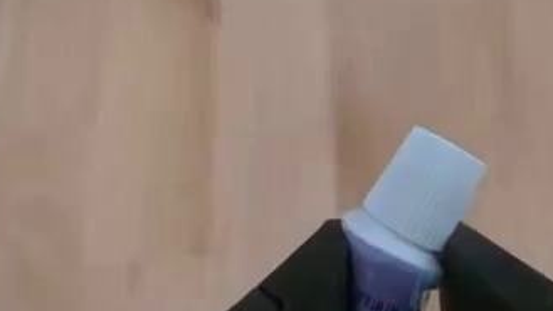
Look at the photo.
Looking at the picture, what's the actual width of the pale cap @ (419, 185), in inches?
roughly 0.6 in
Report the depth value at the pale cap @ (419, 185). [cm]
Estimated at 9.6 cm.
